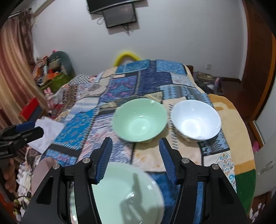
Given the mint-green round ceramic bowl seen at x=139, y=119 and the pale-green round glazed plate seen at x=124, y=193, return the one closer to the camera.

the pale-green round glazed plate

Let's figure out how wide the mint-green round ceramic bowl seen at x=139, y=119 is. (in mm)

about 147 mm

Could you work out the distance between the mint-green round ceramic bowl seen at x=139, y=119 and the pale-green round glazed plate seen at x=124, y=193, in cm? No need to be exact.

about 22 cm

